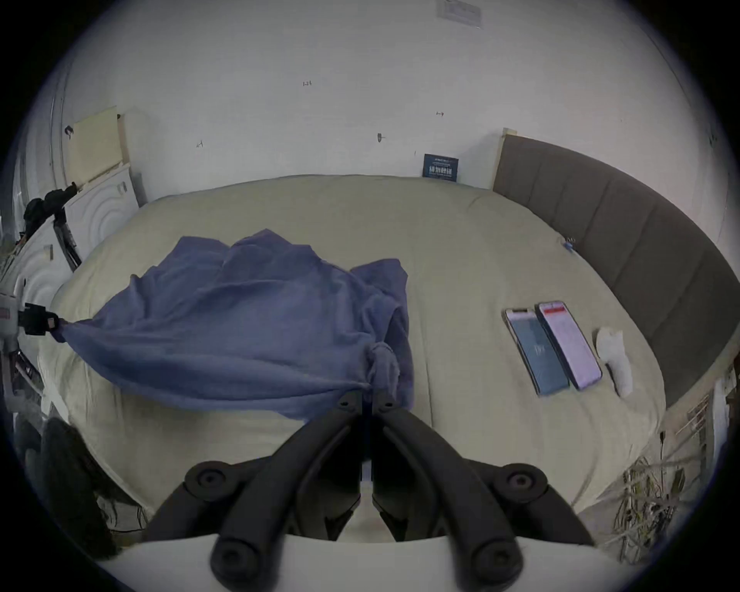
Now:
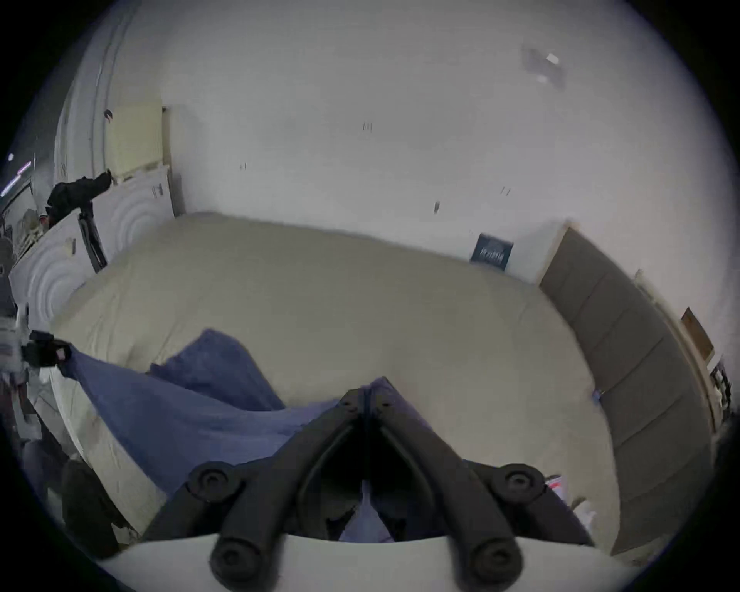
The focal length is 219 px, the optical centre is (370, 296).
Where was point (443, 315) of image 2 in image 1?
[398, 207]
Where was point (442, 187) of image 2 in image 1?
[380, 118]
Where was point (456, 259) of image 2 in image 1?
[408, 177]
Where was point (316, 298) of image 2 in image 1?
[278, 211]
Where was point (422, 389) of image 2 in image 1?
[387, 243]
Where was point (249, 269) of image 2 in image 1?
[216, 211]
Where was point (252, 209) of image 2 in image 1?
[211, 180]
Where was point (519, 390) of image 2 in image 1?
[487, 244]
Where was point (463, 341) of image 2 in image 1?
[421, 218]
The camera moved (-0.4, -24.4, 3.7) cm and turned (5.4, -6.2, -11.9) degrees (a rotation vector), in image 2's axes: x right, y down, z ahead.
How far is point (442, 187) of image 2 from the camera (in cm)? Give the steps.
Same point in image 1: (380, 118)
Lens distortion: too large to triangulate
Estimated depth ≈ 79.1 cm
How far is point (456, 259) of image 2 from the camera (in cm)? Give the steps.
Same point in image 1: (408, 177)
Lens distortion: too large to triangulate
Estimated depth ≈ 95.5 cm
